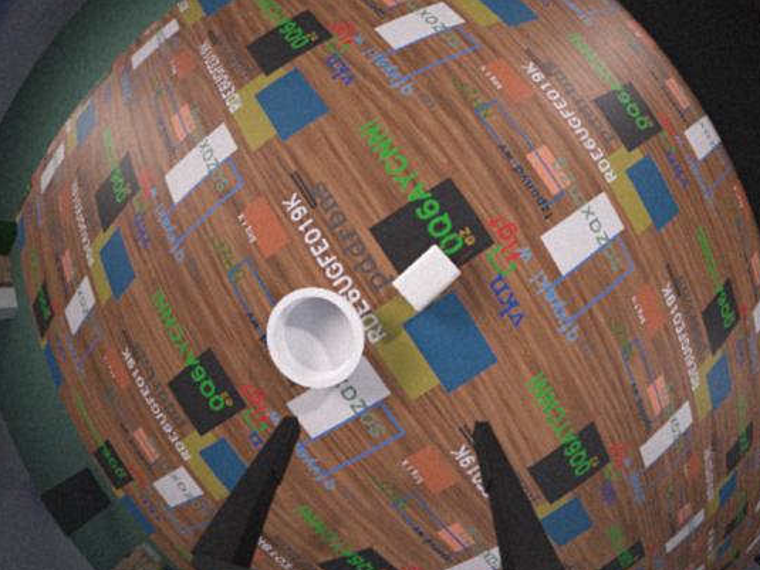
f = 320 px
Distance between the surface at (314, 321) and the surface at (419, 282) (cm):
7 cm
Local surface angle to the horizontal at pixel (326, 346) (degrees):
0°
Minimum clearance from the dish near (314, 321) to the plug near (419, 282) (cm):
3 cm
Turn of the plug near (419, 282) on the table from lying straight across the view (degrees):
43°
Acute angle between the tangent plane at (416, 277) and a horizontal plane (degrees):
1°
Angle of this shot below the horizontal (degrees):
85°
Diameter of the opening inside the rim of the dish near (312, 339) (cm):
5 cm
